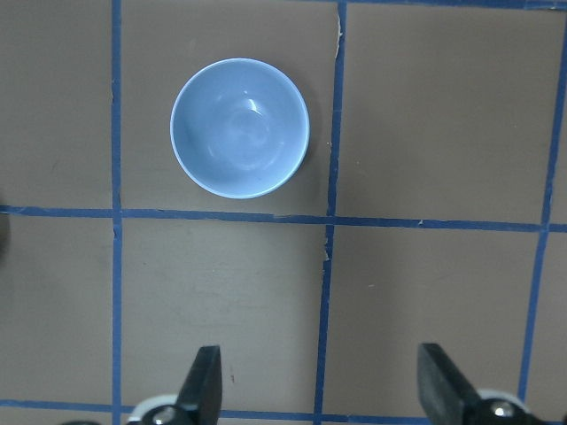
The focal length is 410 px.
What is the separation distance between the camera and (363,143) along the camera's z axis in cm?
45.5

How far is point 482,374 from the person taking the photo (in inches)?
18.99

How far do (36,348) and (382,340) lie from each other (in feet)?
1.332

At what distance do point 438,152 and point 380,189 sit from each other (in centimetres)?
7.4

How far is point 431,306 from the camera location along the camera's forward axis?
1.555ft

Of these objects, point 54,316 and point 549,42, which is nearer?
point 549,42

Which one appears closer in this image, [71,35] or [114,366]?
[71,35]

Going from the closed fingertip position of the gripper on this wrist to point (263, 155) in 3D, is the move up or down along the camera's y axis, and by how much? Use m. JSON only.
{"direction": "up", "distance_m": 0.121}

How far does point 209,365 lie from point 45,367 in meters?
0.450

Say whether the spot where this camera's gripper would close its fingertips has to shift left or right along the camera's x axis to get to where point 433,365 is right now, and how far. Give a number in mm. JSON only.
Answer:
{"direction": "right", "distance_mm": 39}

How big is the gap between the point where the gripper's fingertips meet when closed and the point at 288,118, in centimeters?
30.2

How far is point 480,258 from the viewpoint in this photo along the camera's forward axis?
0.467 meters

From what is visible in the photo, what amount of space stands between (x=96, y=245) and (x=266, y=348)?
22.9 centimetres

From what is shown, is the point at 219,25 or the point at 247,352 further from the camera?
the point at 247,352

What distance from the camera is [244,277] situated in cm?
47.2

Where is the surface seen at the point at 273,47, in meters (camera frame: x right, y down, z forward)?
(-0.014, -0.180, 0.444)

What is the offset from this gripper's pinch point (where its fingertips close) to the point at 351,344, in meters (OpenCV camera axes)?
(0.064, 0.095, 0.319)

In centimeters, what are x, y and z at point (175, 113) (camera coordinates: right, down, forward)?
(-10.6, -9.7, 39.7)

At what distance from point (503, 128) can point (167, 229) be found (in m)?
0.390

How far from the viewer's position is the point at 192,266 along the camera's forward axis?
471 millimetres

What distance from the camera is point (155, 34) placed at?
44.3cm

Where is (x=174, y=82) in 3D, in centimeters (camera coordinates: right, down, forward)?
(-12.2, -14.4, 44.9)

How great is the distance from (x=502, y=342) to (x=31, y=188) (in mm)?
569

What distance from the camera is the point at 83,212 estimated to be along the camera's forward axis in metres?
0.465

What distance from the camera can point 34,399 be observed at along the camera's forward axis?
1.606ft
